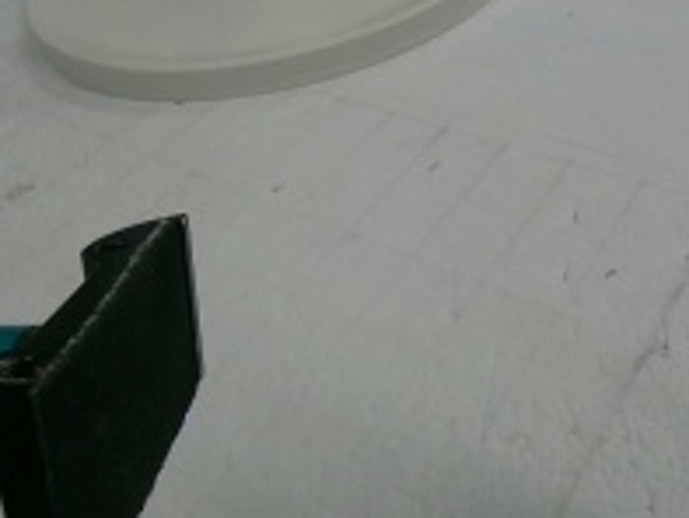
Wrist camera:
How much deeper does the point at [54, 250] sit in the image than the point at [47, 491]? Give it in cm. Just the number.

14.2

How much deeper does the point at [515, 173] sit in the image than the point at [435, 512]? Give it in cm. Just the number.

6.0

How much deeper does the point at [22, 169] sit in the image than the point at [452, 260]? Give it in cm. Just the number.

6.4

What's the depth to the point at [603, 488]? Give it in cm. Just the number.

13.4

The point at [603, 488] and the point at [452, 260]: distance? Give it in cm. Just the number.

6.4

